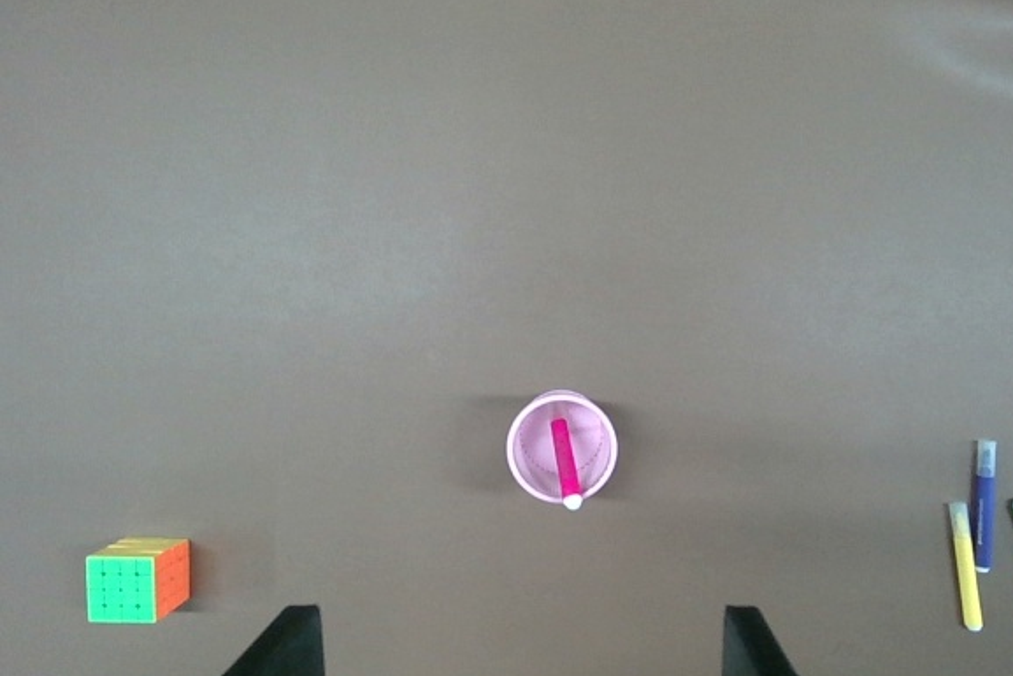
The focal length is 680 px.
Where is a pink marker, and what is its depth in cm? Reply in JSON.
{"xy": [564, 448], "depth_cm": 57.3}
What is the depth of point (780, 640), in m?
0.676
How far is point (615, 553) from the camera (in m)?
0.666
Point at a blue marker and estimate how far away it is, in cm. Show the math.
Position in the image: (985, 448)
Endpoints: (981, 571), (985, 439)
Apparent span = sqrt((985 - 981)^2 + (571 - 439)^2) = 132 px
True span: about 12.9 cm
Distance = focal length * true span / apparent span = 680 * 12.9 / 132 = 66.5 cm
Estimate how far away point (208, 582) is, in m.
0.660
